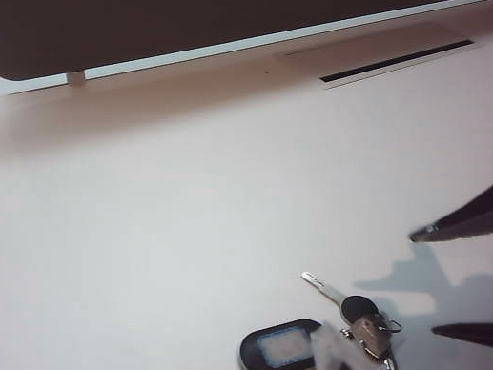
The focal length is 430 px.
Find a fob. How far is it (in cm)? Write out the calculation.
Position in the image: (276, 353)
Edge pixels: (240, 363), (310, 344)
Apparent size = sqrt((310 - 240)^2 + (363 - 344)^2) = 73 px
Actual size: about 5.4 cm
Depth = focal length * actual size / apparent size = 430 * 5.4 / 73 = 31.8 cm
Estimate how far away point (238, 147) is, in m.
0.494
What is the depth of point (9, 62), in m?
0.496
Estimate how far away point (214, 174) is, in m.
0.456
